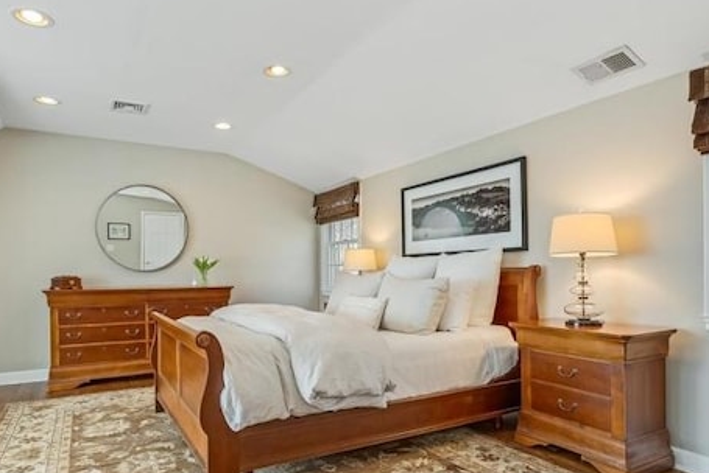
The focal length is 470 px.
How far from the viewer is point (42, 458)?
99.0 inches

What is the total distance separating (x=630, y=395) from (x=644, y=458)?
332 mm

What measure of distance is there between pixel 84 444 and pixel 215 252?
9.59 feet

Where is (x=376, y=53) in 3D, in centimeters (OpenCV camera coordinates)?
(13, -118, 319)

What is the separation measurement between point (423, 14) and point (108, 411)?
136 inches

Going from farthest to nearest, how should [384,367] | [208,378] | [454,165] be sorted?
[454,165]
[384,367]
[208,378]

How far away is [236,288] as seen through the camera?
18.2ft

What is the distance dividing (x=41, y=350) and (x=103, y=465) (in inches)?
105

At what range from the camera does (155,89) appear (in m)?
3.71

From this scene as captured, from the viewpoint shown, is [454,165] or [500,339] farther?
[454,165]

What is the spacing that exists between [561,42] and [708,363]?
1862mm

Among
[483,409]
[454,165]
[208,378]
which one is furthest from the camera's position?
[454,165]

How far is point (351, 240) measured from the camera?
5640 millimetres

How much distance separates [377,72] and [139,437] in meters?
2.93

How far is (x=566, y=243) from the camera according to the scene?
108 inches

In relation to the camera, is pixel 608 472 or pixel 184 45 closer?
pixel 608 472

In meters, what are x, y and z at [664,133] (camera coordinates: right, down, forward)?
(1.69, -0.56, 2.73)

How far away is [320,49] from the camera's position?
3.15 meters

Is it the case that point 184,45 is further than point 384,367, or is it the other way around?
point 184,45

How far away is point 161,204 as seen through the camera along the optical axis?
5.16 meters

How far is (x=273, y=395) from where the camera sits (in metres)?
2.17

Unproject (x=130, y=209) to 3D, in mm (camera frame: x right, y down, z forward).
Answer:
(-2422, -285, 4989)

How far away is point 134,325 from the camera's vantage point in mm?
4461
